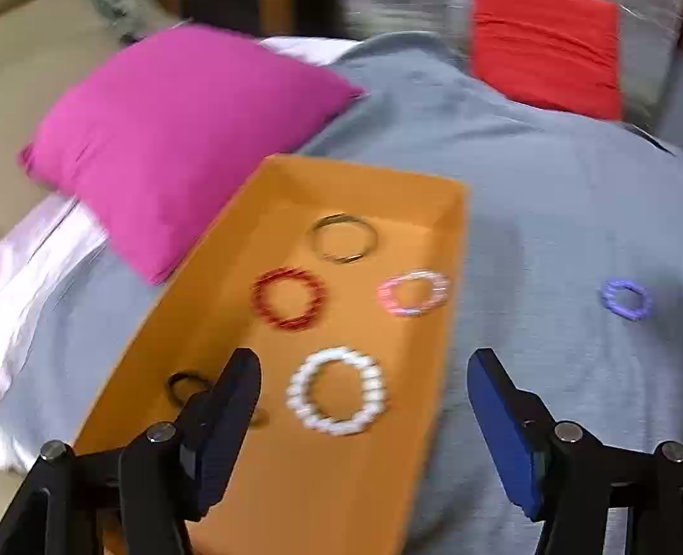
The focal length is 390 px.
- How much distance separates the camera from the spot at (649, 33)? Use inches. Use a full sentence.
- As far as I can tell, the spot at (649, 33) is 26.3 inches from the camera.
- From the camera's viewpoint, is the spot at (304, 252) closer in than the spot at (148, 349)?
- no
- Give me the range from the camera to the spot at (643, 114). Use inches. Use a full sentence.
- The distance between the lens and the spot at (643, 114) is 33.0 inches.
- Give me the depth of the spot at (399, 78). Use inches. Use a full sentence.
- Seen from the camera, the spot at (399, 78) lies at a depth of 23.6 inches.
